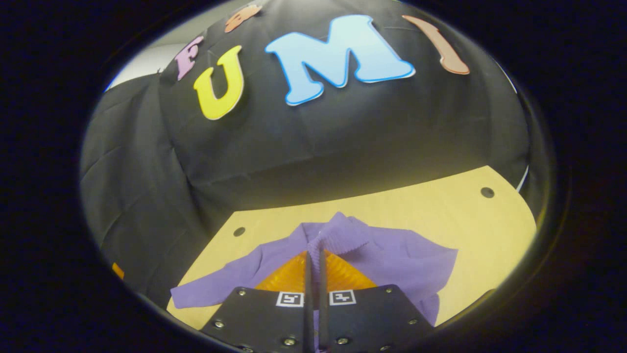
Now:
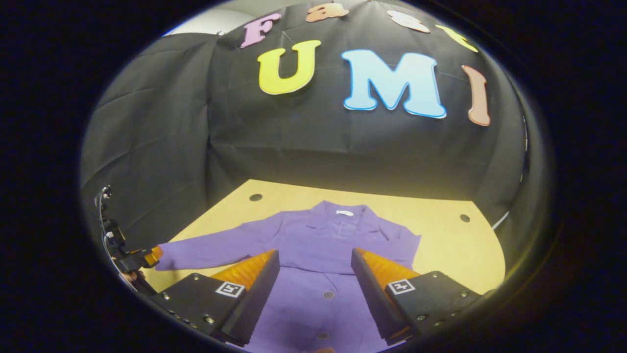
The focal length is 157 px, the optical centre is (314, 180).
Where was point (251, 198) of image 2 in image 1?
[235, 233]
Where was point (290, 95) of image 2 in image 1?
[234, 113]
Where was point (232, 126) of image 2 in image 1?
[199, 162]
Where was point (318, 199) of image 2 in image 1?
[299, 221]
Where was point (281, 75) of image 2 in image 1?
[217, 96]
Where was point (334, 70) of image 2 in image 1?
[264, 68]
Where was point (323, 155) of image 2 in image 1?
[290, 167]
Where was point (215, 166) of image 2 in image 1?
[203, 204]
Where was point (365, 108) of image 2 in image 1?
[311, 96]
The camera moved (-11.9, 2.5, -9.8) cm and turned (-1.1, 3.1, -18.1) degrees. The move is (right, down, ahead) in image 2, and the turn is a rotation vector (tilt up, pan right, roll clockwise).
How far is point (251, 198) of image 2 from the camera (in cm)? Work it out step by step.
In image 1: (235, 233)
Lens distortion: too large to triangulate
Estimated depth ≈ 59.7 cm
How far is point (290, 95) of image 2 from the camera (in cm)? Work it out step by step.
In image 1: (234, 113)
Lens distortion: too large to triangulate
Estimated depth ≈ 53.4 cm
